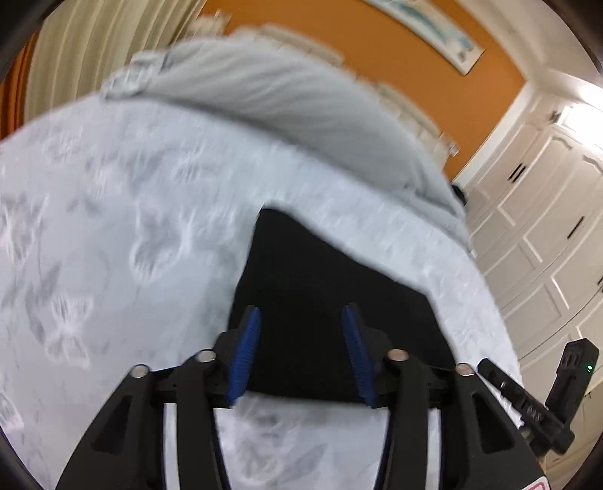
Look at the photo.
Input: How far is the spot at 462,95 from the spot at 256,377 (cm)? Roughly is fine.
Output: 228
Input: Tell me the distance from the camera to the spot at 490,282. Use cm. Roughly is fine.
Output: 130
Input: what depth is the spot at 322,224 at
Use cm. Roughly is fine.
Output: 42
Input: need distance the spot at 490,282 to the spot at 419,286
Use cm. Roughly is fine.
Output: 142
Input: Give the depth of the spot at 405,146 relative to the camera. Use cm. Roughly is fine.
Output: 69
Input: Need to know how much deeper the spot at 462,95 is than the spot at 256,377. Use cm. Roughly is fine.
Output: 112
Input: Checking: how far is the spot at 419,286 from my camera right now (cm)? Roughly is fine.
Output: 46
